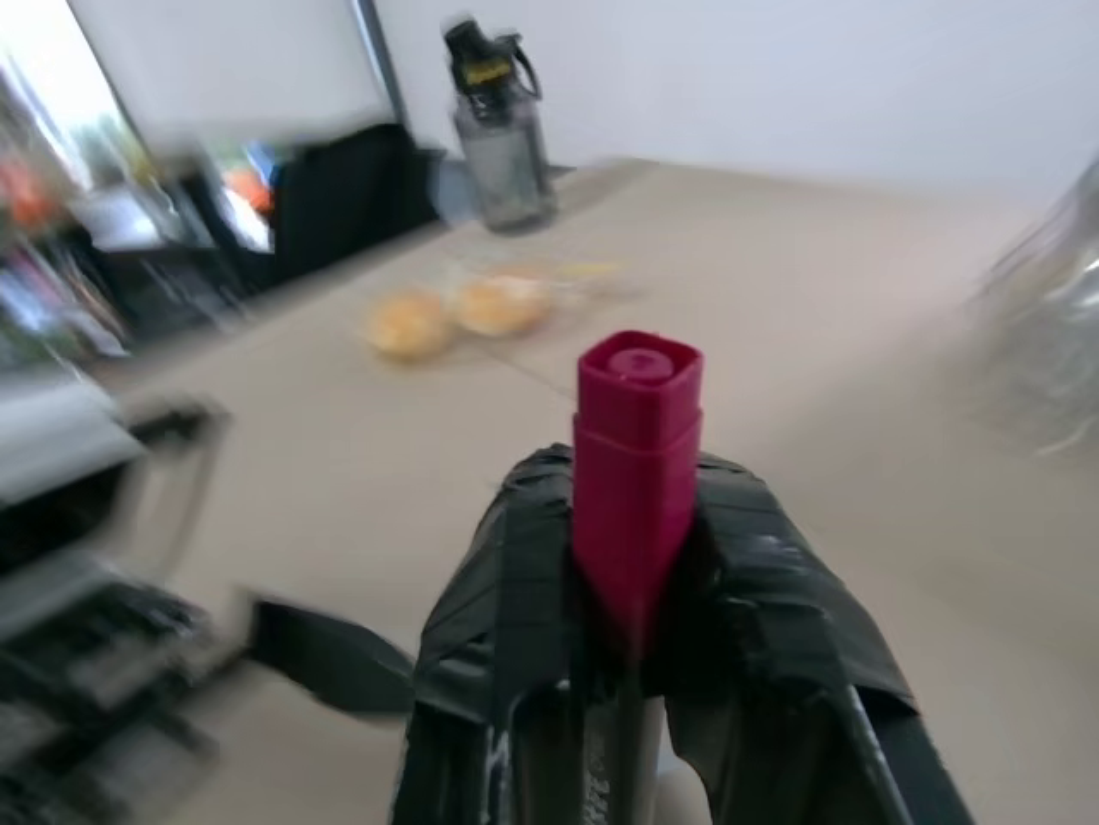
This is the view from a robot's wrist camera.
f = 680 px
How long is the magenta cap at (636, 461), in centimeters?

3.1

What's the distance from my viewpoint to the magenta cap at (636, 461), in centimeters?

5.9

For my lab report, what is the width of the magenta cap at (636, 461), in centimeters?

1.2

